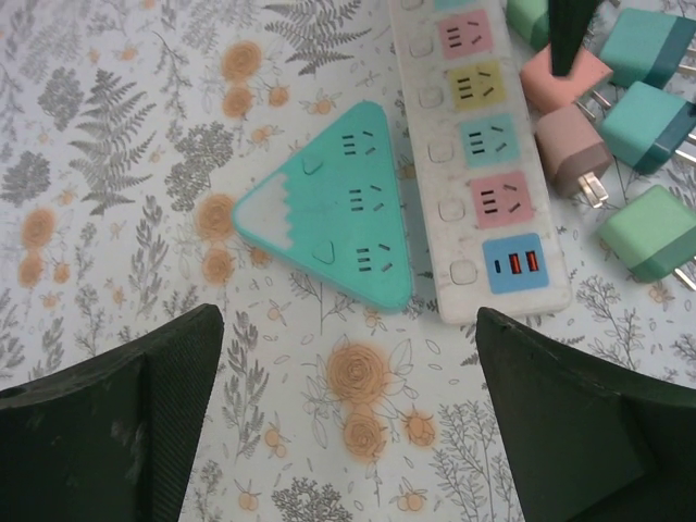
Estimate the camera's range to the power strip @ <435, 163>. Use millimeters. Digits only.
286
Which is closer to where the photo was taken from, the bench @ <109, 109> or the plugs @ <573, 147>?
plugs
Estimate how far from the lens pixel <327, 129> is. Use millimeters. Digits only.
305
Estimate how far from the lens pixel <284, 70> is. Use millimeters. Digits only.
370
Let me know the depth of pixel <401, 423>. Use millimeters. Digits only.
288
